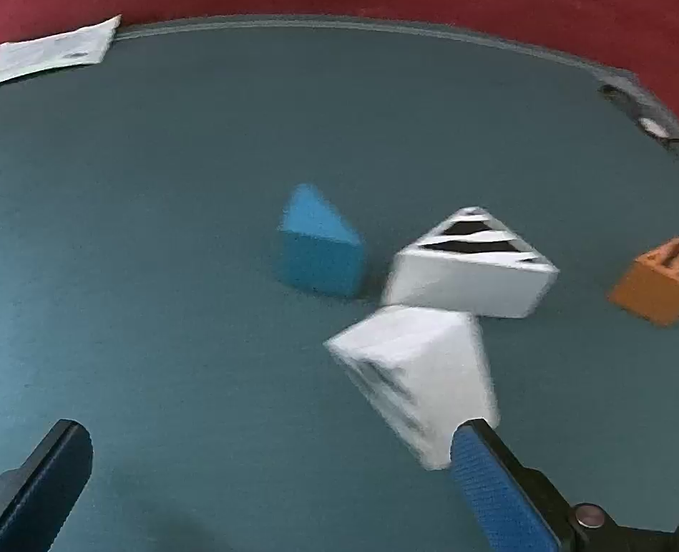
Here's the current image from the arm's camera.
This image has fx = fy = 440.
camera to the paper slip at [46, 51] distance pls 30.9 cm
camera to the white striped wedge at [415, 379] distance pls 11.9 cm
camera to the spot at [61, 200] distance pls 18.5 cm
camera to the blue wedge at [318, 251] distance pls 14.8 cm
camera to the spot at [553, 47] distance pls 43.9 cm
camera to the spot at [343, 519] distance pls 11.2 cm
